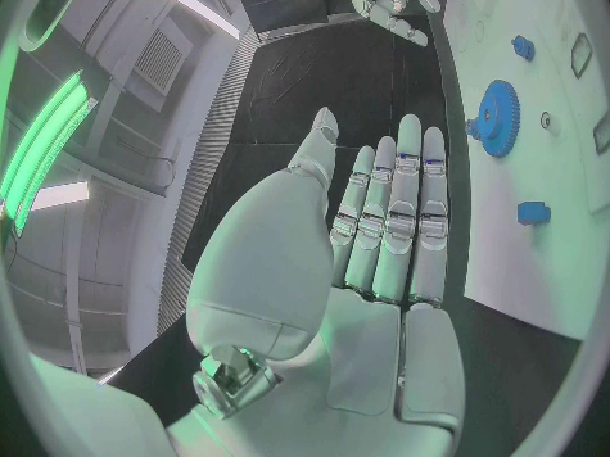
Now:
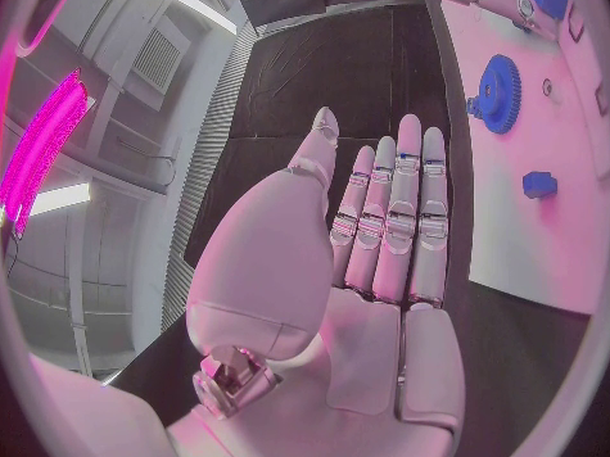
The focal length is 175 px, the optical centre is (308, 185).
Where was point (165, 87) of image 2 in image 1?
[166, 89]
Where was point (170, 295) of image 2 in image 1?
[166, 298]
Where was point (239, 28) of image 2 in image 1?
[242, 33]
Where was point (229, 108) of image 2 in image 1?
[230, 113]
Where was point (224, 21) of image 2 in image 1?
[226, 25]
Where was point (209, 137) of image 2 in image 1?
[210, 141]
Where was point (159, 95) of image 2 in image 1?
[161, 97]
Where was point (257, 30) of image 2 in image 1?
[260, 36]
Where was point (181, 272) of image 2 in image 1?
[178, 275]
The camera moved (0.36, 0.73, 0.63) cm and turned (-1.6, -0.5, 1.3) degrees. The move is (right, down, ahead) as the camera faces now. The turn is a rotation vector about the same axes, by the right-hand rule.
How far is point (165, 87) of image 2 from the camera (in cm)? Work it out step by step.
In image 1: (166, 89)
Lens distortion: too large to triangulate
Estimated depth: about 153.4 cm
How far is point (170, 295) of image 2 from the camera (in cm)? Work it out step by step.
In image 1: (166, 298)
Lens distortion: too large to triangulate
Estimated depth: about 113.0 cm
